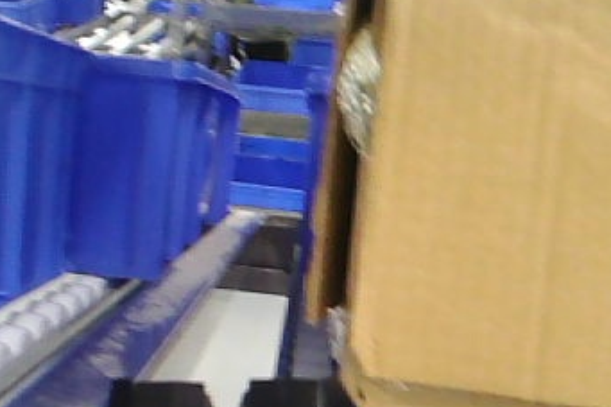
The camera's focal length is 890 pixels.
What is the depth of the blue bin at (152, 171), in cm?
66.3
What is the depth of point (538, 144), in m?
0.32
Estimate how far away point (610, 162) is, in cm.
31.1
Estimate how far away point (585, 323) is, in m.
0.31
